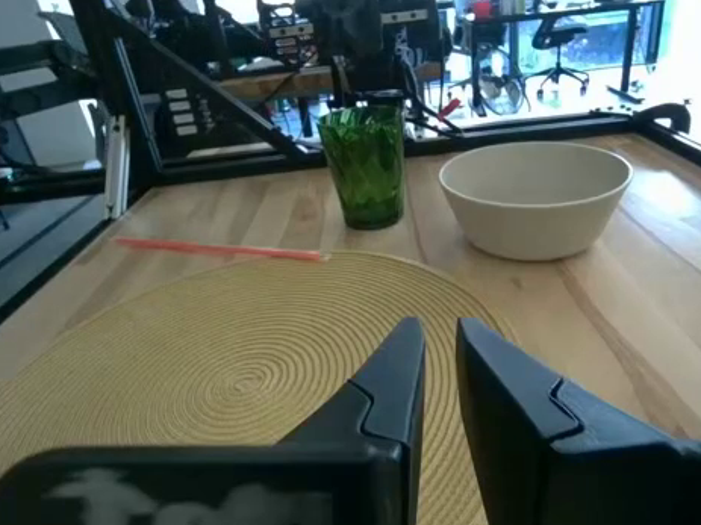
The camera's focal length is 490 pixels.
What is the distance between the camera and the spot at (x=129, y=242)?
The camera is 58.2cm from the spot at (x=129, y=242).
What depth would a depth sensor at the camera report for the spot at (x=156, y=105)?
73.3cm, roughly.
If I'm looking through this camera, how far away is the spot at (x=556, y=67)?
Roughly 359.4cm.
Tell me the distance from the viewpoint to the spot at (x=79, y=430).
Roughly 32.0cm from the viewpoint.
